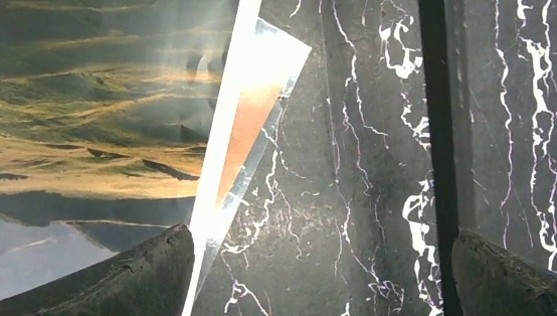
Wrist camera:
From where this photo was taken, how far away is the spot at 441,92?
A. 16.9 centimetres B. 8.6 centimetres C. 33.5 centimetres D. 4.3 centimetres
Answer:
C. 33.5 centimetres
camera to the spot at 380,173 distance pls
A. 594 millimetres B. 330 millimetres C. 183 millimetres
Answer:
B. 330 millimetres
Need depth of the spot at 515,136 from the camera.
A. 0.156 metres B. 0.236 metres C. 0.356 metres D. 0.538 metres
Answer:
C. 0.356 metres
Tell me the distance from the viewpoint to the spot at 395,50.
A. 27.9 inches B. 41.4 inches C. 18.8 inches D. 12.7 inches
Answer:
D. 12.7 inches
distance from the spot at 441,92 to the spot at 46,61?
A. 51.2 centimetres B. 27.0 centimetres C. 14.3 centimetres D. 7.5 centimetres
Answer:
B. 27.0 centimetres
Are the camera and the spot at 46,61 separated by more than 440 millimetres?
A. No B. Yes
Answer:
A. No
